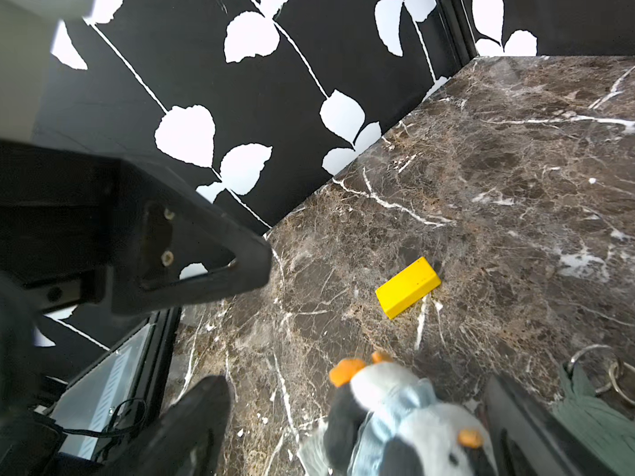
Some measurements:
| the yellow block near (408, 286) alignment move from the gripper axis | 5.1 cm to the right; 9.6 cm down. |
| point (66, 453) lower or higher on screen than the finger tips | Lower. |
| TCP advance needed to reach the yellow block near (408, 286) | 16.5 cm. |
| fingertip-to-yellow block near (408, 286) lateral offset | 5.1 cm to the right. |
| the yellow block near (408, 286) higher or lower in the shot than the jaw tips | Higher. |
